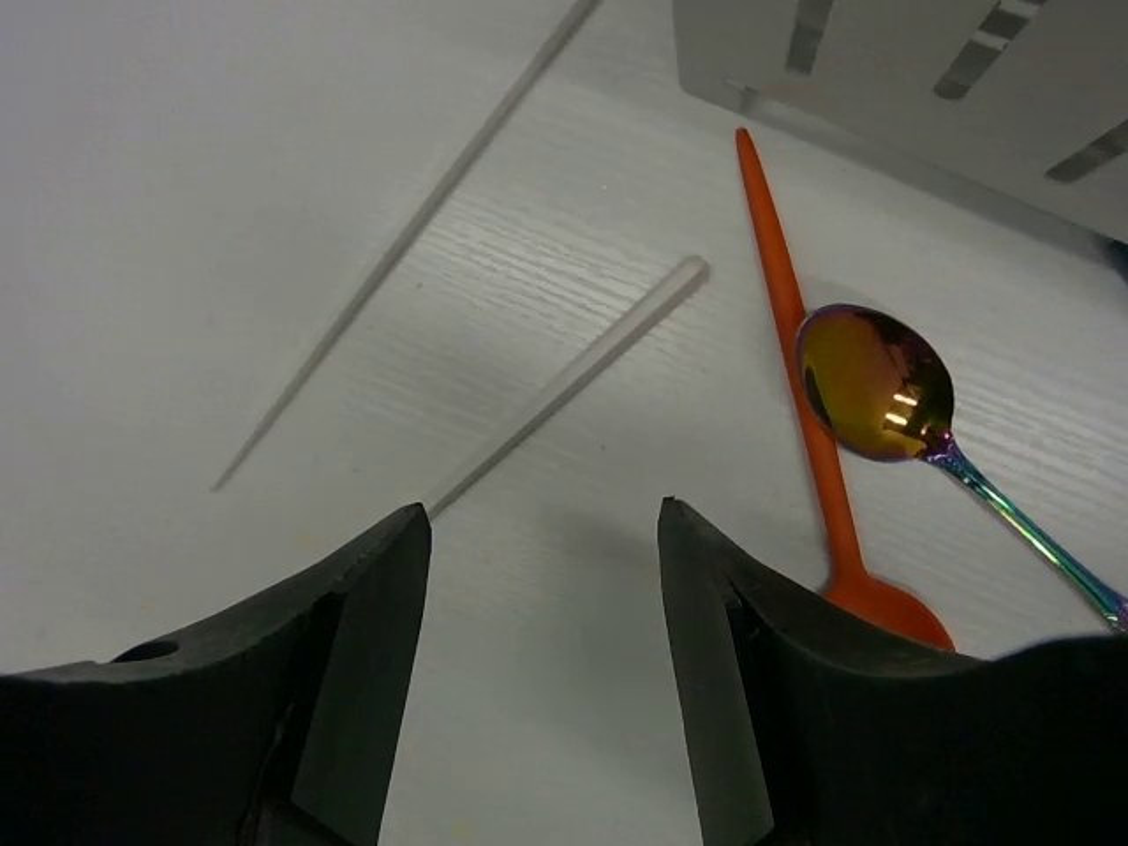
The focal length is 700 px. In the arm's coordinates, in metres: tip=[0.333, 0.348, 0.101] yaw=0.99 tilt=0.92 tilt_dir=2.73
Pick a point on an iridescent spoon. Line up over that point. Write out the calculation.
Iridescent spoon: at (876, 383)
Spot straight below the gripper: (598, 497)
Offset right in the picture ≈ 0.077 m
Offset up in the picture ≈ 0.030 m
Picture right, in the arm's axes = (cos(yaw), sin(yaw)) = (cos(0.99), sin(0.99)) = (0.549, 0.836)
Picture up, in the arm's axes = (-sin(yaw), cos(yaw)) = (-0.836, 0.549)
Move = offset right × picture right + offset up × picture up = 0.077 × (0.549, 0.836) + 0.030 × (-0.836, 0.549) = (0.017, 0.081) m
New position = tip + move = (0.333, 0.348) + (0.017, 0.081) = (0.350, 0.429) m
Distance to move = √(0.017² + 0.081²) = 0.083 m
Already lined up (within 0.02 m)? 0.083 ≥ 0.02, so no
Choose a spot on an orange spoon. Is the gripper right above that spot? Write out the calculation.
Orange spoon: at (802, 388)
Spot straight below the gripper: (598, 497)
Offset right in the picture ≈ 0.060 m
Offset up in the picture ≈ 0.030 m
Picture right, in the arm's axes = (cos(yaw), sin(yaw)) = (cos(0.99), sin(0.99)) = (0.549, 0.836)
Picture up, in the arm's axes = (-sin(yaw), cos(yaw)) = (-0.836, 0.549)
Move = offset right × picture right + offset up × picture up = 0.060 × (0.549, 0.836) + 0.030 × (-0.836, 0.549) = (0.008, 0.067) m
New position = tip + move = (0.333, 0.348) + (0.008, 0.067) = (0.341, 0.415) m
Distance to move = √(0.008² + 0.067²) = 0.067 m
Lined up (within 0.02 m)? 0.067 ≥ 0.02, so no
